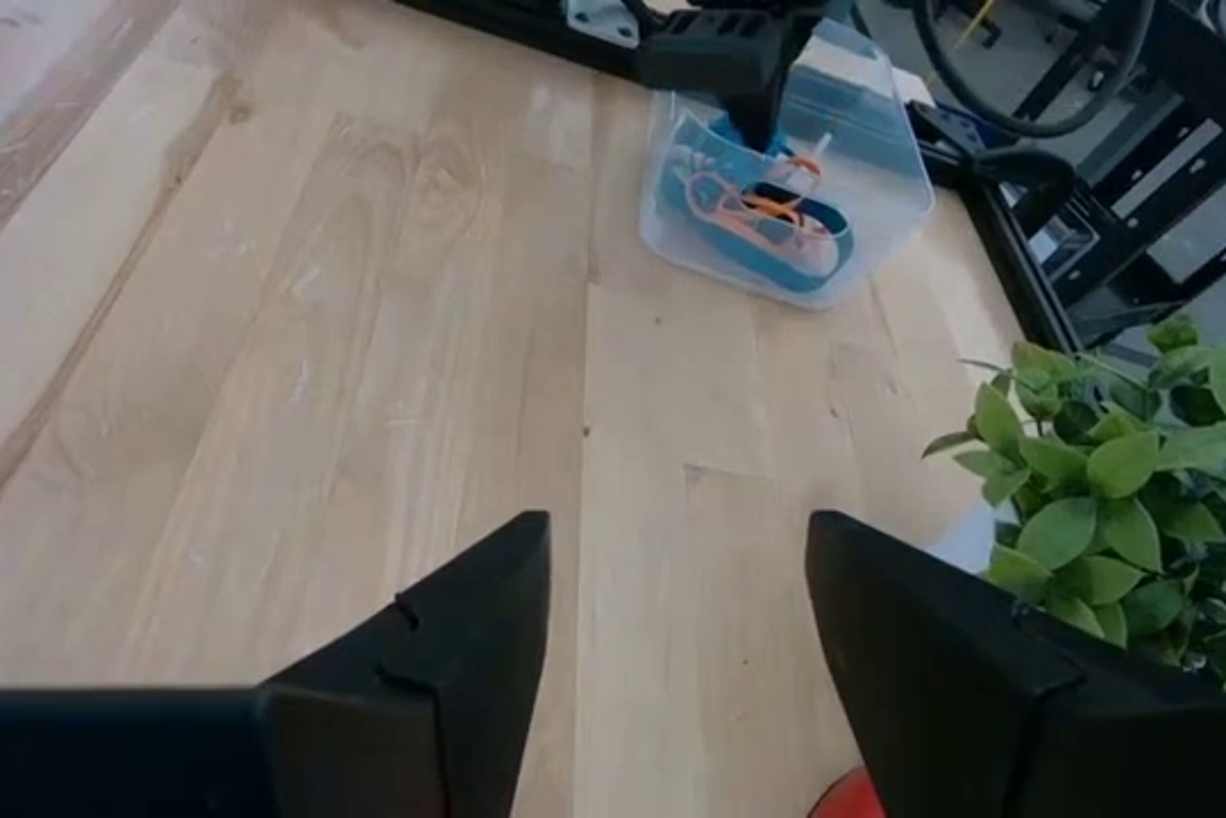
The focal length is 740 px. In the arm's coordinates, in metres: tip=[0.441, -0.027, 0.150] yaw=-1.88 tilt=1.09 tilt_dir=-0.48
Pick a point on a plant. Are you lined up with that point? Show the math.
Plant: pixel (1170, 587)
Going straight down, the gripper lands at: (479, 784)
Offset right in the picture: about 0.190 m
Offset up in the picture: about 0.048 m
Picture right, in the arm's axes = (cos(yaw), sin(yaw)) = (cos(-1.88), sin(-1.88)) = (-0.304, -0.953)
Picture up, in the arm's axes = (-sin(yaw), cos(yaw)) = (0.953, -0.304)
Move = offset right * picture right + offset up * picture up = 0.190 * (-0.304, -0.953) + 0.048 * (0.953, -0.304) = (-0.012, -0.196) m
New position = tip + move = (0.441, -0.027) + (-0.012, -0.196) = (0.429, -0.223) m
Distance to move = sqrt((-0.012)^2 + (-0.196)^2) = 0.196 m
Lined up (within 0.02 m)? 0.196 >= 0.02, so no
